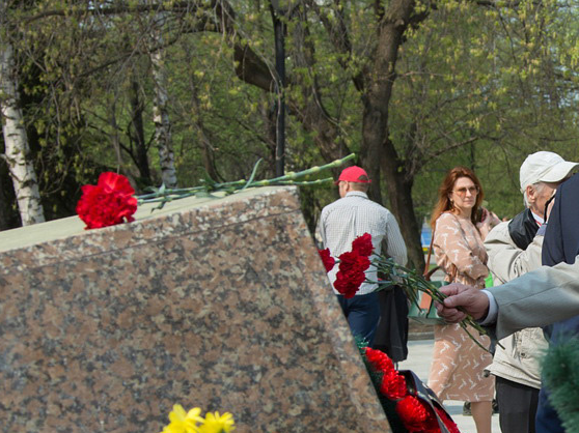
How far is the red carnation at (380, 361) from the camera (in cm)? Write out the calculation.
Endpoints: (366, 347), (389, 372)
Actual span ~ 9.9 cm
Span in the image = sqrt((389 - 366)**2 + (372 - 347)**2) = 34 px
Focal length ~ 1230 px
Distance from the camera = focal length * actual span / span in the image = 1230 * 9.9 / 34 = 358.1 cm
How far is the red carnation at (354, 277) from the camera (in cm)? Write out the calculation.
Endpoints: (357, 251), (344, 297)
Actual span ~ 14.1 cm
Span in the image = sqrt((357 - 344)**2 + (297 - 251)**2) = 48 px
Distance from the camera = focal length * actual span / span in the image = 1230 * 14.1 / 48 = 361.3 cm
